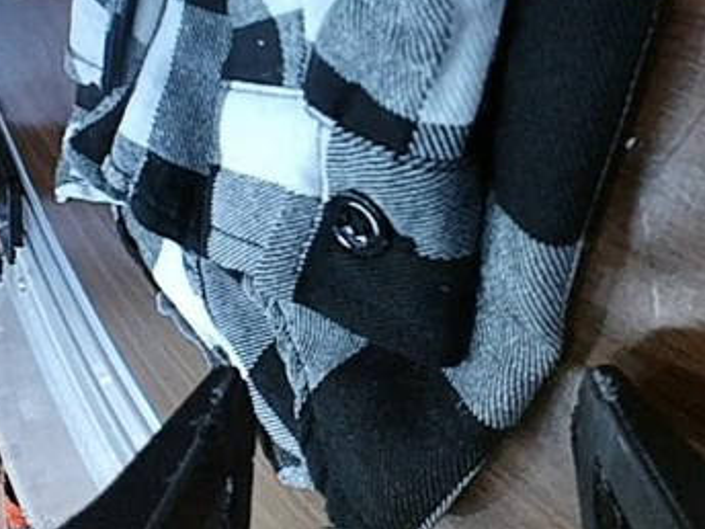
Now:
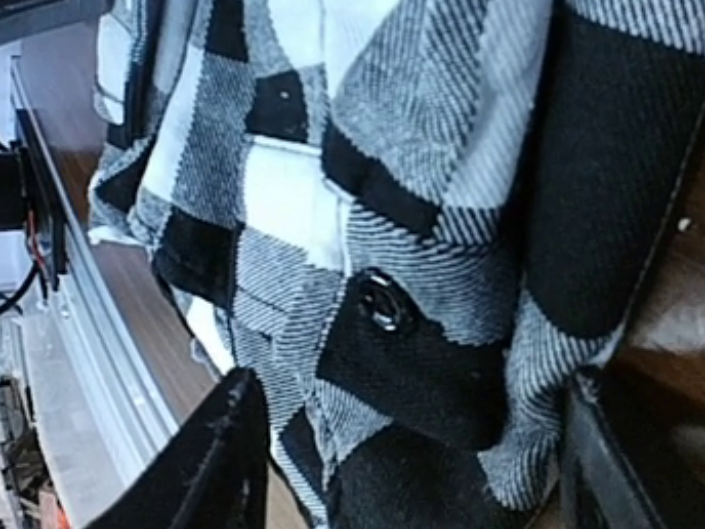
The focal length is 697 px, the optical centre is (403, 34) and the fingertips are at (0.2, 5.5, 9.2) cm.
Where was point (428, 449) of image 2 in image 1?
[398, 370]
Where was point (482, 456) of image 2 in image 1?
[452, 372]
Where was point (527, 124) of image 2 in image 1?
[493, 50]
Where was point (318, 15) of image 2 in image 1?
out of view
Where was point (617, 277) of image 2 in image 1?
[579, 185]
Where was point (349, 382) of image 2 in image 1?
[324, 304]
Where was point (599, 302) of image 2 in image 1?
[563, 209]
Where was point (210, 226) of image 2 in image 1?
[184, 171]
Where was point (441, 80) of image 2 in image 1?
[420, 6]
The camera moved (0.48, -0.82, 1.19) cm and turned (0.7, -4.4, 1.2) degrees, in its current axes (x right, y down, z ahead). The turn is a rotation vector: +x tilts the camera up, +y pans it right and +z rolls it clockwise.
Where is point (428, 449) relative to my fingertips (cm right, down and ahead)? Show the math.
Match in image 1: (398, 370)
Lens distortion: too large to triangulate
Depth ≈ 10.4 cm
Right of the camera ≈ 0.4 cm
Down from the camera ≈ 7.0 cm
From the fingertips = (right, down, depth) - fingertips = (0.4, 7.0, 10.4) - (0.2, 5.5, 9.2) = (0.2, 1.5, 1.2) cm
Between the fingers? no
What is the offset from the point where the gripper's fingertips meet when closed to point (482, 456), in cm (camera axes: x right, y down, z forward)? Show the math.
Match in image 1: (452, 372)
Lens distortion: too large to triangulate
Depth ≈ 9.7 cm
Right of the camera ≈ 1.3 cm
Down from the camera ≈ 6.7 cm
From the fingertips = (right, down, depth) - fingertips = (1.3, 6.7, 9.7) - (0.2, 5.5, 9.2) = (1.1, 1.2, 0.5) cm
Between the fingers? maybe
